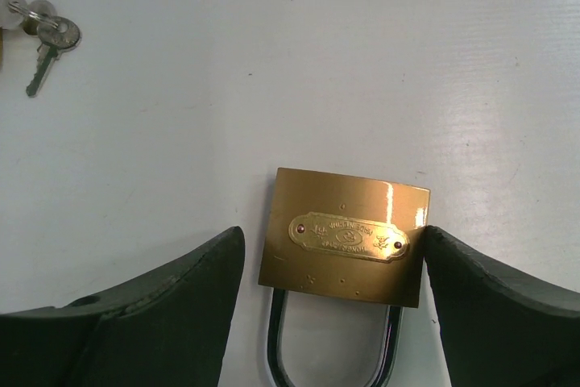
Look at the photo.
If the small key @ 61,38 started tipping sideways toward the brass padlock @ 346,226, which side of the small key @ 61,38, right or left as the camera sees it, would need a brace? -> right
In the camera image, the brass padlock @ 346,226 is absent from which side of the small key @ 61,38: right or left? -> left
